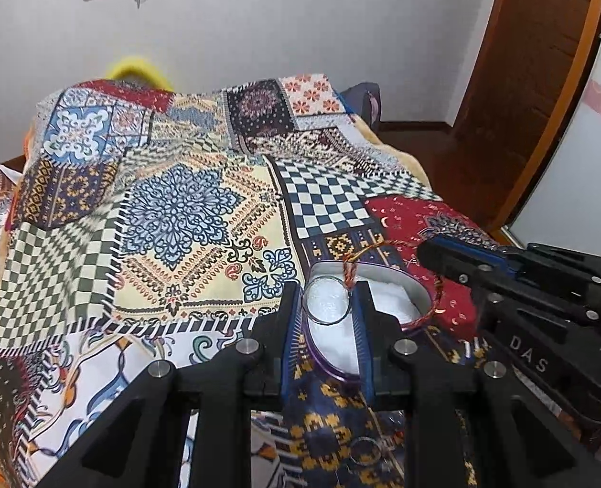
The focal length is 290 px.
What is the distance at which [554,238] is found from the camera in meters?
0.838

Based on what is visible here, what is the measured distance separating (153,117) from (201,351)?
17.21 inches

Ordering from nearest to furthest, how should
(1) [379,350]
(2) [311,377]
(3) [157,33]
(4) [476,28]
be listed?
(1) [379,350]
(2) [311,377]
(3) [157,33]
(4) [476,28]

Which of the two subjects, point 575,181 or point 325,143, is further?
point 575,181

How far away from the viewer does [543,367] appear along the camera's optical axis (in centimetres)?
6.7

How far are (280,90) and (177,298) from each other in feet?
1.905

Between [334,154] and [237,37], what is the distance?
982mm

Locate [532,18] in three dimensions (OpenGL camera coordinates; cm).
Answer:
(133.8, 129.8, -90.4)

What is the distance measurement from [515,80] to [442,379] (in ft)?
6.527

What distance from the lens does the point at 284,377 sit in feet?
0.248

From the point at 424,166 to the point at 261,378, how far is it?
1.760 m

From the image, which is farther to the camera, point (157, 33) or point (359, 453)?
point (157, 33)

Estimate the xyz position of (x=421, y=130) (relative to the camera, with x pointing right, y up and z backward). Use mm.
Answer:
(869, 820, -1885)

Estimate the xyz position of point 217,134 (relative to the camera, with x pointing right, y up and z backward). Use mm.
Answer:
(-166, 208, -527)

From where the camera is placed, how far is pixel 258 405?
0.231ft

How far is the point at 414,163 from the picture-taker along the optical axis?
528 millimetres

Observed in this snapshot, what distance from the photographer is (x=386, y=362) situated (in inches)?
3.07

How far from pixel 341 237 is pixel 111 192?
30.8 cm

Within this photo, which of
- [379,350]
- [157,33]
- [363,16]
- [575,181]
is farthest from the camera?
[363,16]

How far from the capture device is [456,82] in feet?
5.403

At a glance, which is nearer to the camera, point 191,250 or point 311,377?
point 311,377

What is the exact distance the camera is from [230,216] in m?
0.282

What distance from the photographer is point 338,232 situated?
29.3 cm
